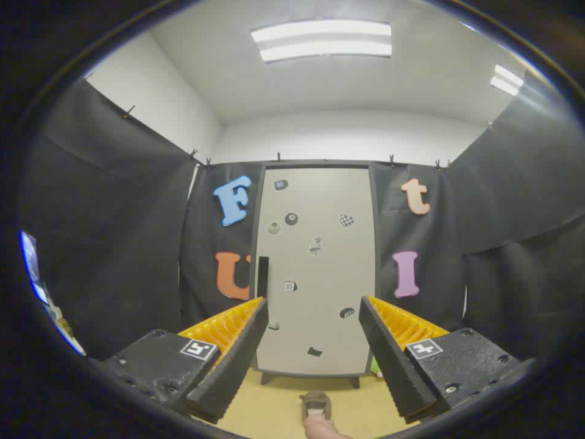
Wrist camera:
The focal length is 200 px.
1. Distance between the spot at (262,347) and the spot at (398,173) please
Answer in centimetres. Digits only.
155
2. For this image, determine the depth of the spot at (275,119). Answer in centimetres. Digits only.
222
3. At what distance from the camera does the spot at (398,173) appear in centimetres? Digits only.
138
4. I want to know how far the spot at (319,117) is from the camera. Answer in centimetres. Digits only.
206
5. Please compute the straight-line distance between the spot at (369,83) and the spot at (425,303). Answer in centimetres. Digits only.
247
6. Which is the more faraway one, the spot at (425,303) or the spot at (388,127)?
spot at (388,127)
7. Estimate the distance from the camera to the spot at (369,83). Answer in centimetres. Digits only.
158
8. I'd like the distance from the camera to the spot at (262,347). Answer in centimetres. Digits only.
52
